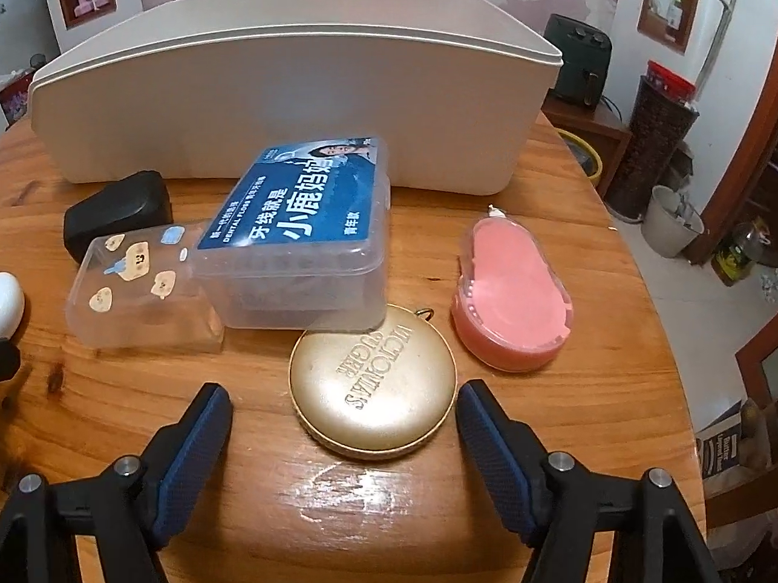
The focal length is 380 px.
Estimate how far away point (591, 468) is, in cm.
10.0
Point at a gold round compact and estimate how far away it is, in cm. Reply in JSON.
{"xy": [371, 395], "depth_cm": 10.4}
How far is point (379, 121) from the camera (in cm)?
15.2
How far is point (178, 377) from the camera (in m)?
0.12
